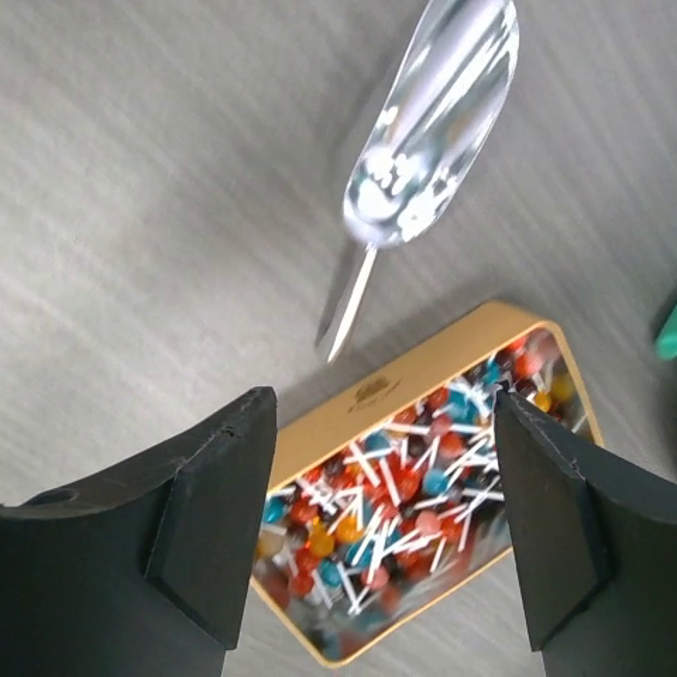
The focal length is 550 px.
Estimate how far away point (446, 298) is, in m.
0.31
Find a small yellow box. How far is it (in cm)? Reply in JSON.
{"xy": [337, 635], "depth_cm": 30.1}
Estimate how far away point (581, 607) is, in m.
0.08
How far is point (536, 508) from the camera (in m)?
0.11
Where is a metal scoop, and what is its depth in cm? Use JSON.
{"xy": [425, 126], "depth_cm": 25.6}
